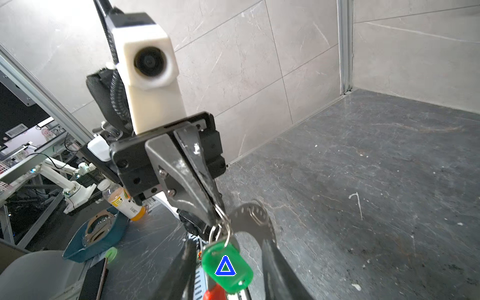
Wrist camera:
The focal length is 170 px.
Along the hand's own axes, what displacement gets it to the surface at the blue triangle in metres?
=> I'd say 0.001 meters left, 0.020 meters down and 0.002 meters forward.
